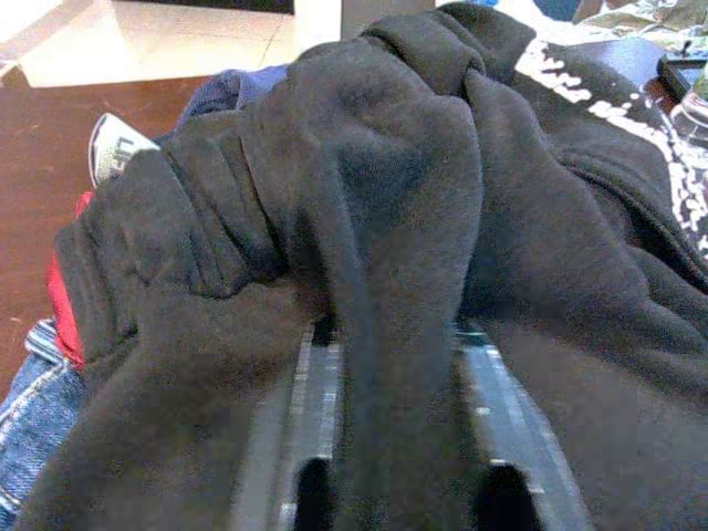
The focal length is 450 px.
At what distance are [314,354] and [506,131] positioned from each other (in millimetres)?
73

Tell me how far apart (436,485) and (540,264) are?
0.180 feet

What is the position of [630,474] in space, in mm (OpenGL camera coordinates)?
(50, -38, -83)

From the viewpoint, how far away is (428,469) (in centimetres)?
7.6

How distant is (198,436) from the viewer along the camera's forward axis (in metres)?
0.094

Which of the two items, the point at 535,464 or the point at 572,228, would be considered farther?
the point at 572,228

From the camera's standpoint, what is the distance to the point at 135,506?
8.7 cm

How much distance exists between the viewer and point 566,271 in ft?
0.335

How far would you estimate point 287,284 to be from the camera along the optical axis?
116 mm

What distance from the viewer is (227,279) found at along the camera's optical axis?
114 mm

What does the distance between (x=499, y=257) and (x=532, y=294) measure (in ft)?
0.038

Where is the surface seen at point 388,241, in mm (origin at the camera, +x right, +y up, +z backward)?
(7, 5, -94)

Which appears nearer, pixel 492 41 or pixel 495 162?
pixel 495 162

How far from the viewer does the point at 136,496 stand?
0.088 metres

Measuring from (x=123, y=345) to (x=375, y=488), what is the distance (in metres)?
0.074

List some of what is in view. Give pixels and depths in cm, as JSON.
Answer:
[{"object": "black fabric", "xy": [376, 167], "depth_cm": 9.7}]

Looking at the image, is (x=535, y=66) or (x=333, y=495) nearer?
(x=333, y=495)

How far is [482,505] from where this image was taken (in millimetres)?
67
